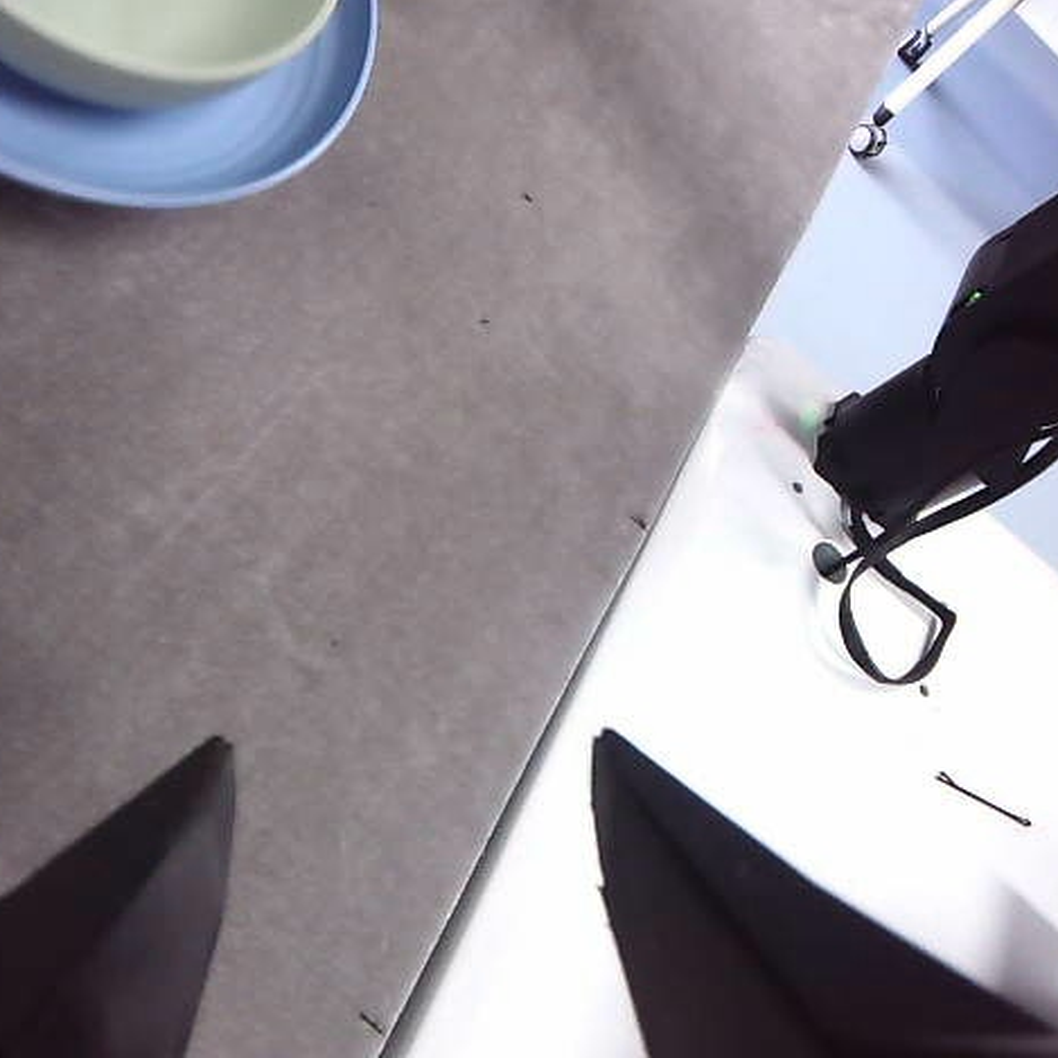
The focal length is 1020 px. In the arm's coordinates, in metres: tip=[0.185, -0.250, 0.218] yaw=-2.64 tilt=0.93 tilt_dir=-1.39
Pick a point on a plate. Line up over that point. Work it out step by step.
Plate: pixel (199, 145)
Going straight down, the gripper lands at: (141, 949)
Error right in the image ≈ -0.018 m (measured parallel to the ground, though from here the point appears right of the landing spot)
Error up in the image ≈ 0.284 m
Image right, in the arm's axes = (cos(yaw), sin(yaw)) = (cos(-2.64), sin(-2.64)) = (-0.877, -0.481)
Image up, in the arm's axes = (-sin(yaw), cos(yaw)) = (0.481, -0.877)
Move = error right · image right + error up · image up = -0.018 · (-0.877, -0.481) + 0.284 · (0.481, -0.877) = (0.152, -0.240) m
Target = tip + move = (0.185, -0.250) + (0.152, -0.240) = (0.337, -0.490) m
Length of the move = √(0.152² + (-0.240)²) = 0.284 m
Already lined up (within 0.02 m)? 0.284 ≥ 0.02, so no
